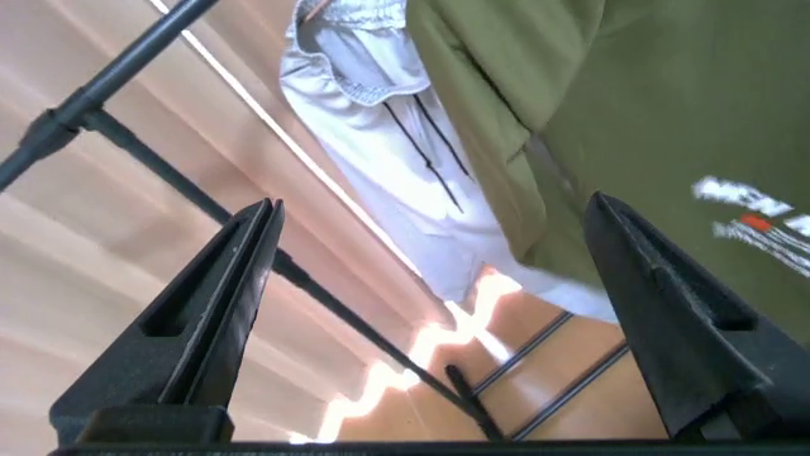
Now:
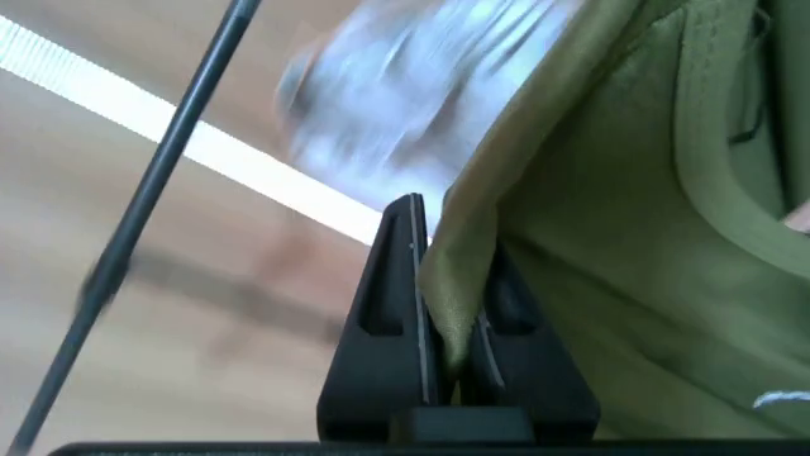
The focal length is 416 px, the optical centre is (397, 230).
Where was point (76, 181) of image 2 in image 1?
[27, 20]
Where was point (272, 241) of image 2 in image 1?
[219, 157]
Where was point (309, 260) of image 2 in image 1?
[249, 188]
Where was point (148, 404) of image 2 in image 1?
[31, 282]
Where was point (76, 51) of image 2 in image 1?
out of view
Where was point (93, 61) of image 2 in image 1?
out of view
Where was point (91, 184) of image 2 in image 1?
[44, 30]
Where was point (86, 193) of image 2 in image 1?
[35, 37]
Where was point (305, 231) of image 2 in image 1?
[255, 159]
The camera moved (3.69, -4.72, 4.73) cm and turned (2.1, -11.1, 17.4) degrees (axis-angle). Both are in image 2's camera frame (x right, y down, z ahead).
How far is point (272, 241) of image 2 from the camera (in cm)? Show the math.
In image 1: (219, 157)
Lens distortion: small
With the camera's turn undone = (219, 157) rotated by (-2.1, 11.1, -17.4) degrees = (297, 218)
Disparity in x = 297 - 272 = 25 px
Pixels from centre = 297 - 397 = -100 px
Depth = (focal length * move right - pixels from centre * move ahead) / disparity = (416 * 3.69 - (-100) * 4.73) / 25 = (1535.04 - (-473)) / 25 = 2008.04 / 25 = 80.3 cm
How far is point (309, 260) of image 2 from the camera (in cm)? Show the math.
In image 1: (249, 188)
Lens distortion: small
With the camera's turn undone = (249, 188) rotated by (-2.1, 11.1, -17.4) degrees = (331, 237)
Disparity in y = 237 - 260 = -23 px
Pixels from centre = 237 - 230 = 7 px
Depth = (focal length * move down - pixels from centre * move ahead) / disparity = (416 * (-4.72) - 7 * 4.73) / (-23) = (-1963.52 - 33.11) / (-23) = -1996.63 / (-23) = 86.8 cm
